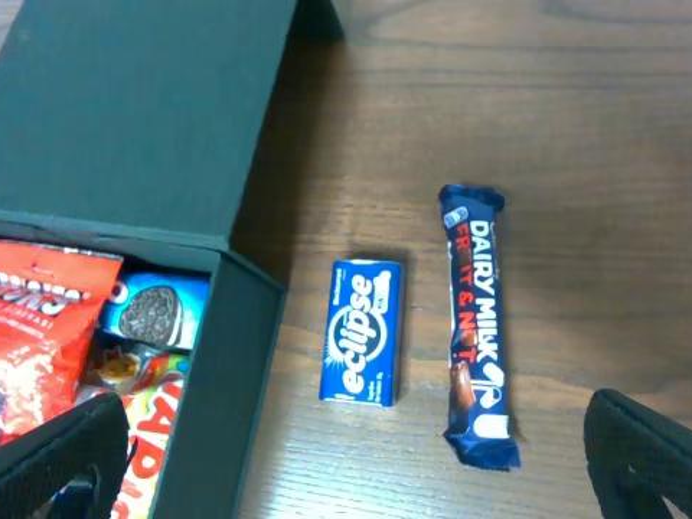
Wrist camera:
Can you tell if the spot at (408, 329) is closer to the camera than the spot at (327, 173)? yes
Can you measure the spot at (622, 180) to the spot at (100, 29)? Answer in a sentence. It's about 32.1cm.
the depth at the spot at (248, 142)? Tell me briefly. About 23.1cm.
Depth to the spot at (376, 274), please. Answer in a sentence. I'd say 25.7cm.
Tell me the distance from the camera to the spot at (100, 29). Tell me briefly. Maybe 28.2cm.
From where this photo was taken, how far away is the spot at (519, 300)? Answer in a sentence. Its depth is about 25.7cm.
